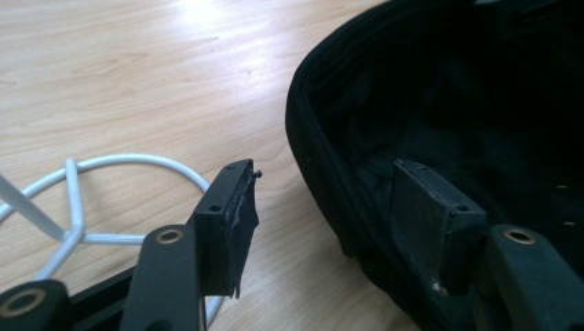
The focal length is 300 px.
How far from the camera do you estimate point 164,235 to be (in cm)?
6.6

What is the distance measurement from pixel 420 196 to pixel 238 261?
2.09 inches

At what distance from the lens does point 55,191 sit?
7.12 inches

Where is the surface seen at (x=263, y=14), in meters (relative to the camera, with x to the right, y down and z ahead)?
(-0.032, -0.172, 0.338)

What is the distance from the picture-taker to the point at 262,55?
0.290 meters

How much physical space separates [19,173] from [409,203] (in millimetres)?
227

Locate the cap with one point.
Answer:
[446, 104]

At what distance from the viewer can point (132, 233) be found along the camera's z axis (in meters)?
0.171

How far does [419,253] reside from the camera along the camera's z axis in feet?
0.274

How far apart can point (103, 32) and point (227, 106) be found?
155 millimetres

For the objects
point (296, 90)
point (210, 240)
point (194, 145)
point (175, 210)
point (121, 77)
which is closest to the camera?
point (210, 240)

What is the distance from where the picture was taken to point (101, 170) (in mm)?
193

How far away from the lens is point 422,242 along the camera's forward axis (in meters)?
0.082

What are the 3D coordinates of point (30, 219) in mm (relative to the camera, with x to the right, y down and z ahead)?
(-107, 22, 121)

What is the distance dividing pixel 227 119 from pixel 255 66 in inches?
2.87

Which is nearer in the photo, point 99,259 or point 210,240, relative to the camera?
point 210,240

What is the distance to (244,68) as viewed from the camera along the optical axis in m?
0.276
